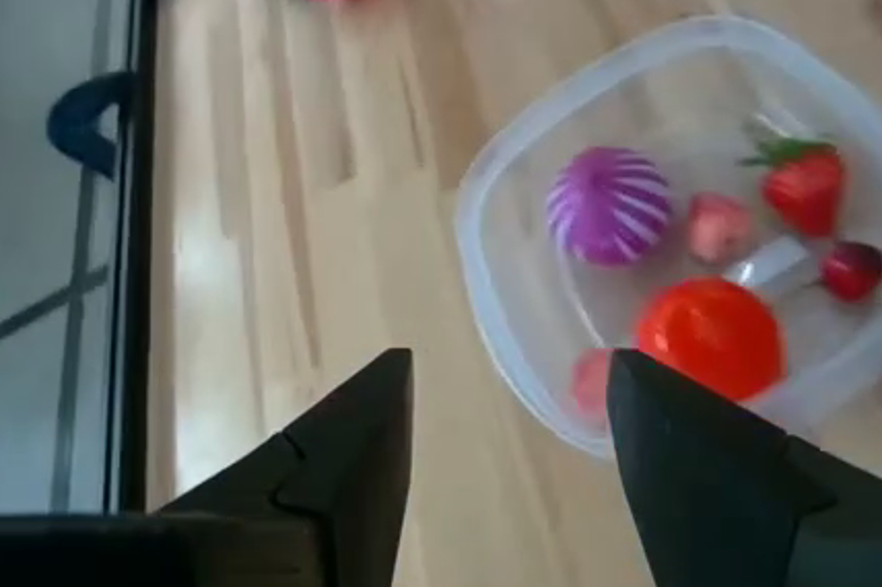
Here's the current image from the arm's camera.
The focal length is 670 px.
1. To bring the strawberry at pixel (804, 184) to the middle of the view, should the image content be dragged right or left?
[1] left
[2] right
[1] left
2. Would a gripper starting at the left edge of the image have more or less risk of hitting the red tomato at pixel (707, 338) than one at the right edge?
[1] less
[2] more
[1] less
3. Which side of the red tomato at pixel (707, 338) is its near side to the gripper, right or left, as the camera sees it?
[1] right
[2] left
[2] left
4. Which border of the frame, right or left, lies nearest the strawberry at pixel (804, 184)?
[1] right
[2] left
[1] right
